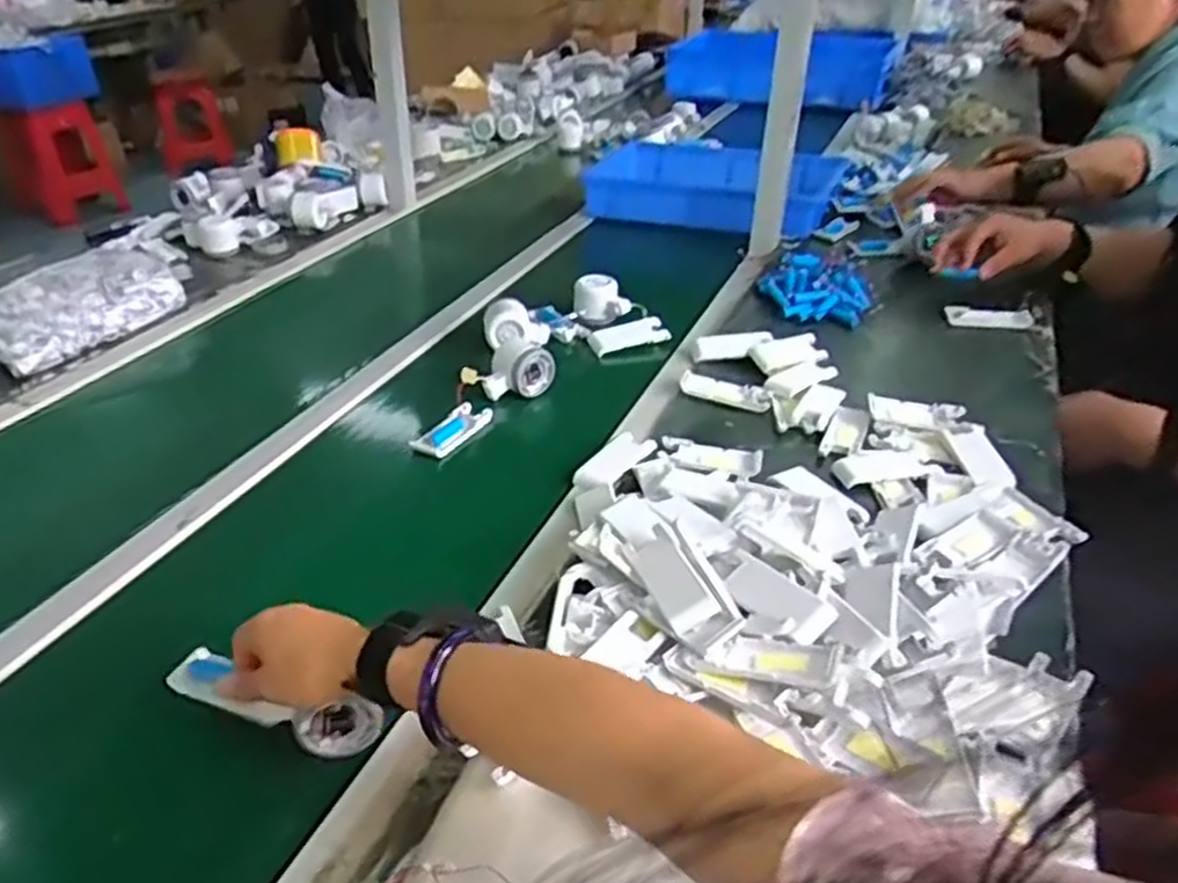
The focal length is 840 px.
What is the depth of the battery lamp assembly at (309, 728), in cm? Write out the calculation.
Opposite edges: (170, 672), (377, 740)
True span ≈ 15.9 cm
Span in the image = √((377 − 170)² + (740 − 672)²) = 218 px
Distance from the camera = focal length × true span ÷ span in the image = 840 × 15.9 ÷ 218 = 61.3 cm
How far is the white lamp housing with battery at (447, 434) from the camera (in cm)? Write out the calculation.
Opposite edges: (424, 456), (487, 406)
True span ≈ 8.9 cm
Span in the image = √((487 − 424)² + (456 − 406)²) = 80 px
Distance from the camera = focal length × true span ÷ span in the image = 840 × 8.9 ÷ 80 = 93.5 cm
